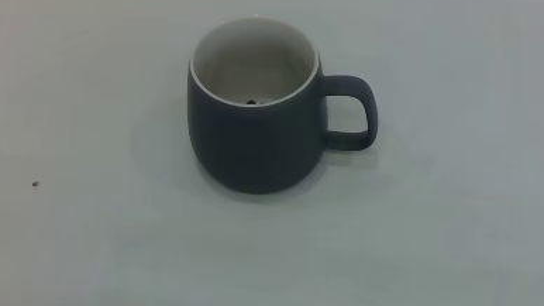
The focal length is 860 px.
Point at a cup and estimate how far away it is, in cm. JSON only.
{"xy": [257, 85], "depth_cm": 60.4}
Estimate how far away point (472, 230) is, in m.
0.570
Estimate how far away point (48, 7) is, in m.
0.687
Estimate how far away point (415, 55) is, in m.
0.655
